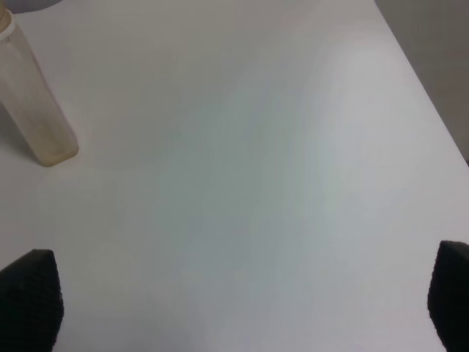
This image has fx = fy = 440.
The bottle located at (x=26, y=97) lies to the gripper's left.
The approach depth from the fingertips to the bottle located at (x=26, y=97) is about 33.7 cm.
